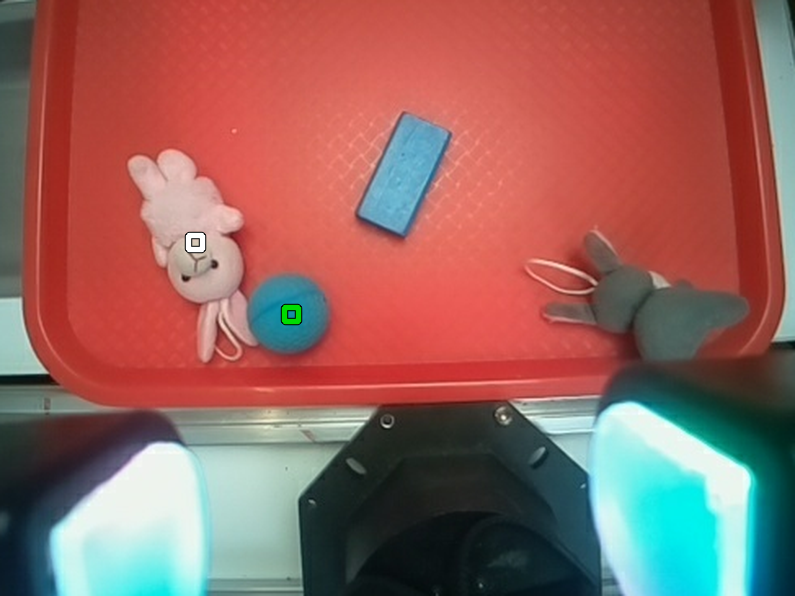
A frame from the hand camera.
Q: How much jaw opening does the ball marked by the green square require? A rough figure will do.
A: That'd be about 0.04 metres.
